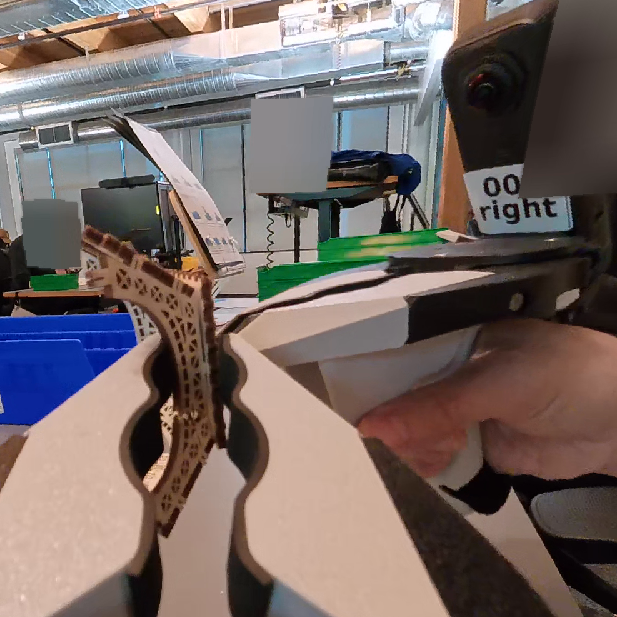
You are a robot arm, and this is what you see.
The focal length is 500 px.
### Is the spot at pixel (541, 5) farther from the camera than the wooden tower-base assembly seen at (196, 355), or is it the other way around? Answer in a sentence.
Measured from the camera, the farther of the spot at pixel (541, 5) and the wooden tower-base assembly seen at (196, 355) is the spot at pixel (541, 5).

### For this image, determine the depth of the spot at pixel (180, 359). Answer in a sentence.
Relative to the camera, the spot at pixel (180, 359) sits at a depth of 12.3 cm.

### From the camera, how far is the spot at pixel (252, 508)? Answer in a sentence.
The z-distance from the camera to the spot at pixel (252, 508) is 7.7 cm.

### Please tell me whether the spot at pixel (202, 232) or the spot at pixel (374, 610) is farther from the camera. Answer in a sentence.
For the spot at pixel (202, 232) versus the spot at pixel (374, 610), the deeper object is the spot at pixel (202, 232).

